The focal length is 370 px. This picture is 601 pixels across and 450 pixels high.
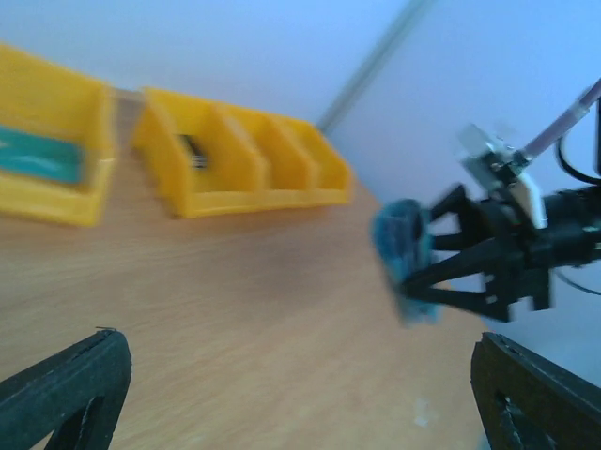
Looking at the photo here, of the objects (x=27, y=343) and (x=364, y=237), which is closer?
(x=27, y=343)

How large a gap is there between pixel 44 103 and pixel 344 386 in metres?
0.464

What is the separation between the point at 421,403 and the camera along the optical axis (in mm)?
472

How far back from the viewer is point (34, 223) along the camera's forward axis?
33.6cm

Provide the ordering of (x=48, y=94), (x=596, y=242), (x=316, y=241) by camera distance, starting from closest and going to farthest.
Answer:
1. (x=596, y=242)
2. (x=48, y=94)
3. (x=316, y=241)

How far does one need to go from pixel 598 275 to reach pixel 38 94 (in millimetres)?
916

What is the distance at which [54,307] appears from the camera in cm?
29.8

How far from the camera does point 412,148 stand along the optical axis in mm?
859

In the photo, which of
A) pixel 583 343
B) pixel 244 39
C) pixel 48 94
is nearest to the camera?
pixel 48 94

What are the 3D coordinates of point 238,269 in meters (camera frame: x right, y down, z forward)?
(-0.072, 0.058, 0.449)

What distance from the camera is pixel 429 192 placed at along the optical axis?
0.842 m

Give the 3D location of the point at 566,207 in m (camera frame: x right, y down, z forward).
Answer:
(0.202, -0.011, 0.273)

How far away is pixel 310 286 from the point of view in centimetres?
50.7

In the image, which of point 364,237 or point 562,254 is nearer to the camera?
point 562,254

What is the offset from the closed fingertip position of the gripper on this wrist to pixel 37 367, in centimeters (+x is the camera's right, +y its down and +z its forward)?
(-5.1, -0.6, -2.4)

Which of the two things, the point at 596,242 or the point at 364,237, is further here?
the point at 364,237

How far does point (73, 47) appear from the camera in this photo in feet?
1.615

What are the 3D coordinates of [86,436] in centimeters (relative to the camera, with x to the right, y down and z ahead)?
(-4.6, 4.7, 7.9)

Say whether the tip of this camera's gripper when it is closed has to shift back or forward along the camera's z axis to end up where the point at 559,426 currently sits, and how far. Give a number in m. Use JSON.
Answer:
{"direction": "back", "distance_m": 0.032}

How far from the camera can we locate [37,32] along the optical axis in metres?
0.455

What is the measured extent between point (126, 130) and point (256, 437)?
1.380 ft

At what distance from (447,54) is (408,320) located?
0.694 meters

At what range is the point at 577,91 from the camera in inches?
26.25

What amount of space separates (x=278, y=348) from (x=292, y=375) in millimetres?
32

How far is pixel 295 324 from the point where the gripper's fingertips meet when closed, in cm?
35.5

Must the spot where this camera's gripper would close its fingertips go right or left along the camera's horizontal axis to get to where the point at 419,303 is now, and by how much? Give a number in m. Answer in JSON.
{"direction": "right", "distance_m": 0.100}

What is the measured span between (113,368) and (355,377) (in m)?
0.399
